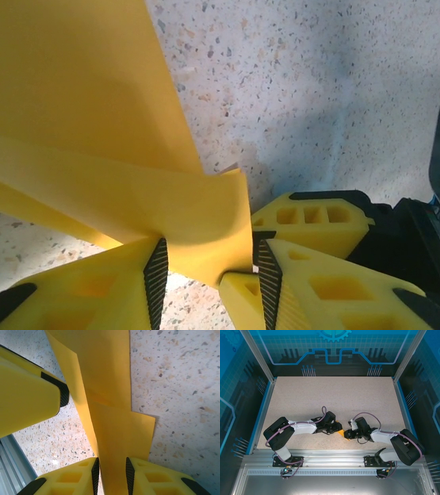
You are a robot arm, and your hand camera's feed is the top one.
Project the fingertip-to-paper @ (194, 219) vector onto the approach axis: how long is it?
1.5 centimetres forward.
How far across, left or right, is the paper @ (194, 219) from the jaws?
0.7 centimetres left.
